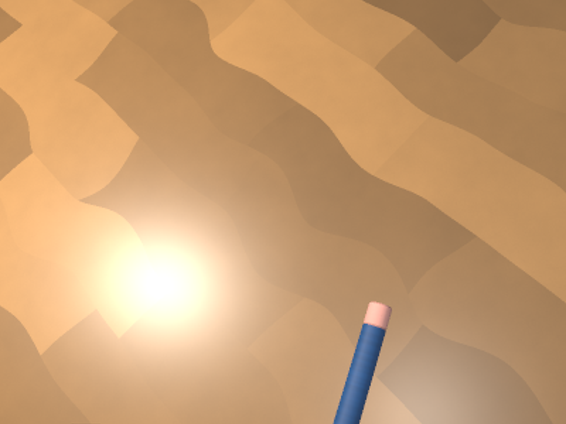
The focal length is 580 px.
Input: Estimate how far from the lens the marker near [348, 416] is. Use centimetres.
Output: The range from the camera to the marker near [348, 416] is 32.9 centimetres.
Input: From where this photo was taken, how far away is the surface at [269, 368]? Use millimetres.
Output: The range from the camera to the surface at [269, 368] is 365 millimetres.
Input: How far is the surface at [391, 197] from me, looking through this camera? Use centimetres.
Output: Relative to the camera, the surface at [391, 197] sits at a depth of 38.2 centimetres.
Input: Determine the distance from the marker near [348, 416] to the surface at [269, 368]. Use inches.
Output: The distance separating the marker near [348, 416] and the surface at [269, 368] is roughly 2.4 inches.
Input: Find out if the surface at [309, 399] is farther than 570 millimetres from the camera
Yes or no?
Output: No
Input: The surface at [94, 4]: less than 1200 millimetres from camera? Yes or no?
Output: Yes
